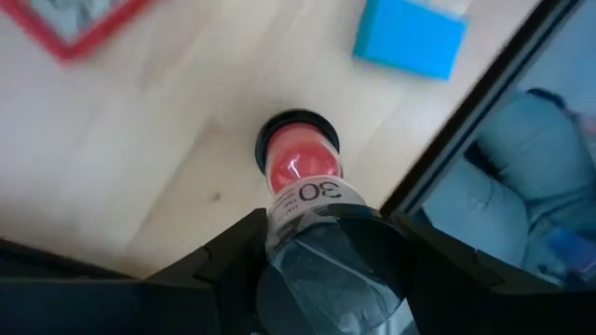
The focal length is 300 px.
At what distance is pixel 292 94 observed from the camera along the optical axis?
17.3 cm

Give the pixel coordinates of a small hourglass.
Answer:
(303, 177)

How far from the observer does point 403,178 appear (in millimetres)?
225

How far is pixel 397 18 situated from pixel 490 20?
0.087 m

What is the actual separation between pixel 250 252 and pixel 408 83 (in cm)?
16.2

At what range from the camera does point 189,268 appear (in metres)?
0.064

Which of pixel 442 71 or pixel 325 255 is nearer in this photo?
pixel 325 255

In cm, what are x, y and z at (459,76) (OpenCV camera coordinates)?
(10.9, -6.5, 20.6)

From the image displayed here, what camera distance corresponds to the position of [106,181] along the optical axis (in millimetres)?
158

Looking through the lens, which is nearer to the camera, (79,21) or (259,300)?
(259,300)

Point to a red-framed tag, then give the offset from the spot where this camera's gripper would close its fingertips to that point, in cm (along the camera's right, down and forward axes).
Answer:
[75, 22], offset (-10.1, -7.9, 1.1)

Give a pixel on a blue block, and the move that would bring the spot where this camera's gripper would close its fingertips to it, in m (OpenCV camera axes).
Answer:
(409, 37), offset (0.049, -0.092, 0.054)

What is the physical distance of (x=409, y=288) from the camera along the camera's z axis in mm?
86

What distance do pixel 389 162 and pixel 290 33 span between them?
111 millimetres

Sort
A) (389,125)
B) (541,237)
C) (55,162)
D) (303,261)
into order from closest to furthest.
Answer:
(303,261) → (55,162) → (389,125) → (541,237)

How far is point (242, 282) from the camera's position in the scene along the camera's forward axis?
7.6 centimetres

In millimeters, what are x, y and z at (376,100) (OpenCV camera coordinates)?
(48, -45, 192)

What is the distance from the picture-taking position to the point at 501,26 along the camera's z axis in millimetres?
202

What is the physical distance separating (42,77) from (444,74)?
0.680ft

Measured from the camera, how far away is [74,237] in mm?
163
